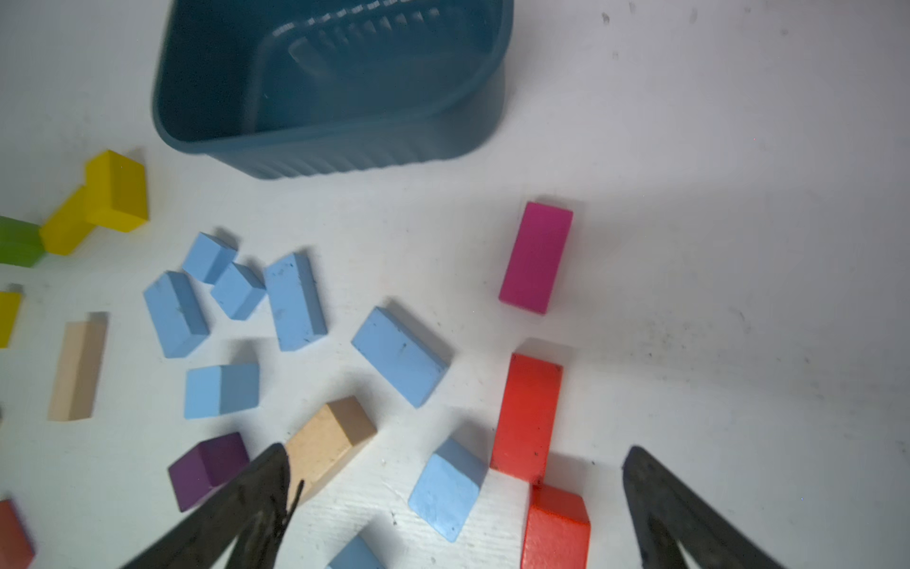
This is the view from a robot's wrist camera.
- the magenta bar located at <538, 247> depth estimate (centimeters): 19.1
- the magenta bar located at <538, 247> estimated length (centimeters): 5.9
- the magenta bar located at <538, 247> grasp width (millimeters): 28
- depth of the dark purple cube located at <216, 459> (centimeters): 20.7
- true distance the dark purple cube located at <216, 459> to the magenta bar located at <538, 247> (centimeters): 24.2
